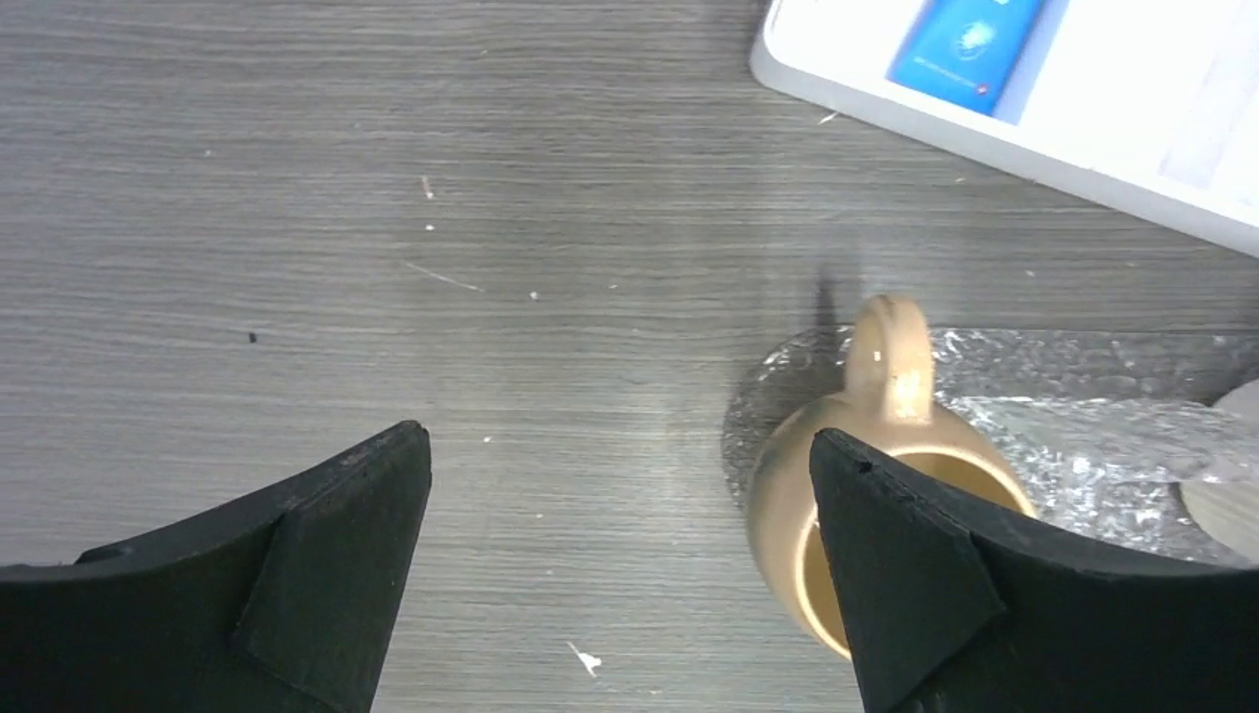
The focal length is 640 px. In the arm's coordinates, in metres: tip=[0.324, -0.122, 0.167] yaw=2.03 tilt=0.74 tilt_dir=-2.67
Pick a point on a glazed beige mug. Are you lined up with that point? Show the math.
Glazed beige mug: at (885, 409)
Going straight down, the gripper lands at: (626, 357)
Gap right in the image ≈ 0.091 m
Gap up in the image ≈ -0.008 m
Image right, in the arm's axes = (cos(yaw), sin(yaw)) = (cos(2.03), sin(2.03)) = (-0.443, 0.896)
Image up, in the arm's axes = (-sin(yaw), cos(yaw)) = (-0.896, -0.443)
Move = gap right × image right + gap up × image up = 0.091 × (-0.443, 0.896) + (-0.008) × (-0.896, -0.443) = (-0.033, 0.085) m
New position = tip + move = (0.324, -0.122) + (-0.033, 0.085) = (0.291, -0.037) m
Distance to move = √((-0.033)² + 0.085²) = 0.091 m
Lined up (within 0.02 m)? 0.091 ≥ 0.02, so no
